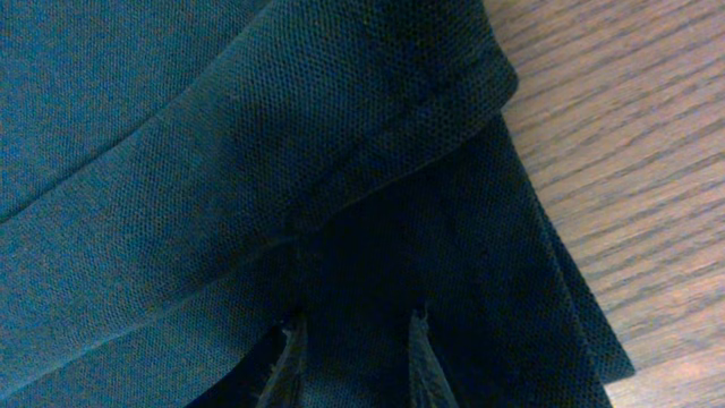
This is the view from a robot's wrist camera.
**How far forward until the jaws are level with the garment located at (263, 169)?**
about 1.6 cm

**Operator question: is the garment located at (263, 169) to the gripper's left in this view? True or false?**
true

